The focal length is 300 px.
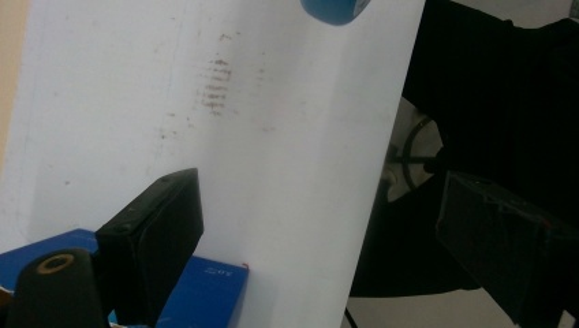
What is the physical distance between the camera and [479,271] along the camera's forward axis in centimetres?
7.8

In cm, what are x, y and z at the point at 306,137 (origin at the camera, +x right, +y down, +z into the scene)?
(2.4, -3.5, 39.0)

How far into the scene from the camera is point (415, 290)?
1.744ft

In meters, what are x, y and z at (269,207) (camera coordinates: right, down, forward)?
(-0.025, 0.058, 0.398)

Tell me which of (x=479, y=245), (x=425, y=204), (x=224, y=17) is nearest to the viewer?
(x=479, y=245)

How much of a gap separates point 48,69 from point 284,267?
16.29 inches

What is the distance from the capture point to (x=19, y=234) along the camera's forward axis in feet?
1.342

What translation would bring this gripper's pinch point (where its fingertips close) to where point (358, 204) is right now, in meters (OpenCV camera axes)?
(0.083, 0.047, 0.283)

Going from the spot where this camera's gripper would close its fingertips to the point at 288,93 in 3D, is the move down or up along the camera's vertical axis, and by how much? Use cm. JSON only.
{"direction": "up", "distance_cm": 9.9}

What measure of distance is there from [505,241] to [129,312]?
9.0 centimetres

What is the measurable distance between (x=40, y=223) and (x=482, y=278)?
51.8 cm

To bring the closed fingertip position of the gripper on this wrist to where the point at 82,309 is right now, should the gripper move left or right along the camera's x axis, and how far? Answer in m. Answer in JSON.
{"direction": "left", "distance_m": 0.046}

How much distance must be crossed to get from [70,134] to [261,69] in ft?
0.897

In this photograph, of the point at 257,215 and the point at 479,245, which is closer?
the point at 479,245

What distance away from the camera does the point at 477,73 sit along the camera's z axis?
1.506 ft

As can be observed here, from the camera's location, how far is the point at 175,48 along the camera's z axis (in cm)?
38.6

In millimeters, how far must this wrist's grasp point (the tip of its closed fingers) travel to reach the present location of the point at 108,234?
70

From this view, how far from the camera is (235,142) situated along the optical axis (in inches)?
15.46

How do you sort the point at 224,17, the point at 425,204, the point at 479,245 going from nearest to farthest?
the point at 479,245
the point at 224,17
the point at 425,204

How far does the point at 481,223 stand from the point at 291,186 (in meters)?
0.322

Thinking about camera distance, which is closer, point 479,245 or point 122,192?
point 479,245

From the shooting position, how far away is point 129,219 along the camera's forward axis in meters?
0.069

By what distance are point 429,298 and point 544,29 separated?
90.5 centimetres

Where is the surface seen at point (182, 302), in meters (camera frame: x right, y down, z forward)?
(-0.107, 0.141, 0.298)

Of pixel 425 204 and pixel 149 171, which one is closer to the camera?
pixel 149 171

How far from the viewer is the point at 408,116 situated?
92.7 cm

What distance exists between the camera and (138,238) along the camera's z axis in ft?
0.212
